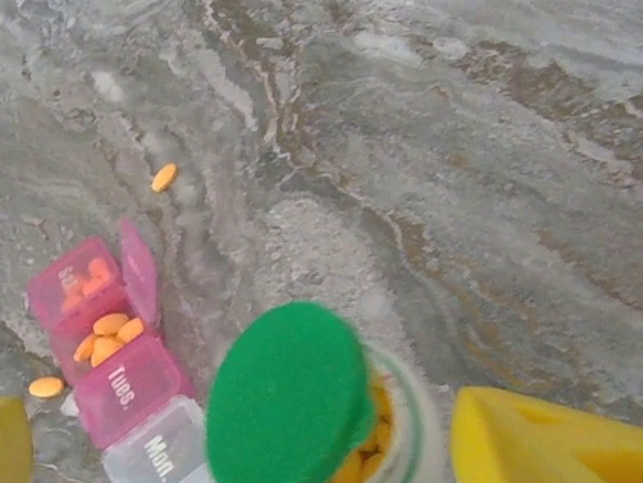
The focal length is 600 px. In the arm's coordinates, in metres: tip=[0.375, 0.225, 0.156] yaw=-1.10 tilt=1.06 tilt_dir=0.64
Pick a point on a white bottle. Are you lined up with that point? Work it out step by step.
White bottle: pixel (384, 470)
Going straight down, the gripper lands at: (270, 445)
Gap right in the image ~ 0.020 m
Gap up in the image ~ -0.003 m
Image right, in the arm's axes = (cos(yaw), sin(yaw)) = (cos(-1.10), sin(-1.10)) = (0.454, -0.891)
Image up, in the arm's axes = (-sin(yaw), cos(yaw)) = (0.891, 0.454)
Move = gap right * image right + gap up * image up = 0.020 * (0.454, -0.891) + (-0.003) * (0.891, 0.454) = (0.006, -0.019) m
New position = tip + move = (0.375, 0.225) + (0.006, -0.019) = (0.381, 0.206) m
Distance to move = sqrt(0.006**2 + (-0.019)**2) = 0.01992 m
Lined up (within 0.02 m)? 0.01992 < 0.02, so yes
